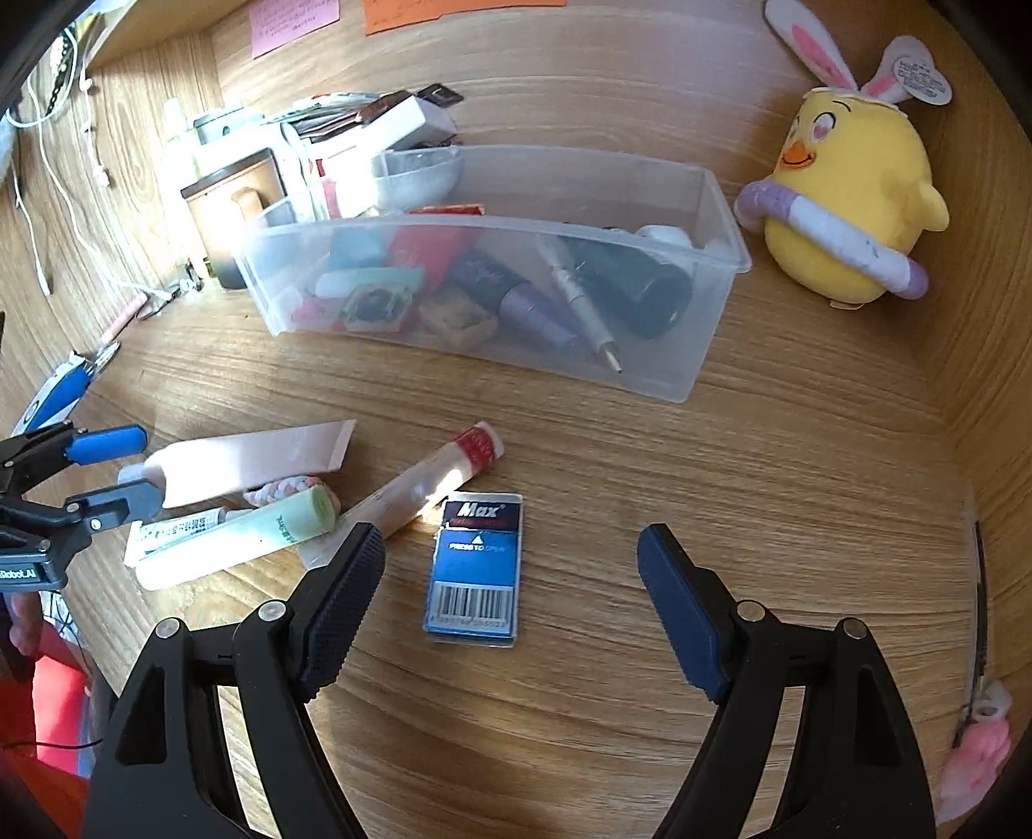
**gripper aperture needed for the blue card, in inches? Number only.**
1.1

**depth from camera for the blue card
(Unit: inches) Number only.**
4.6

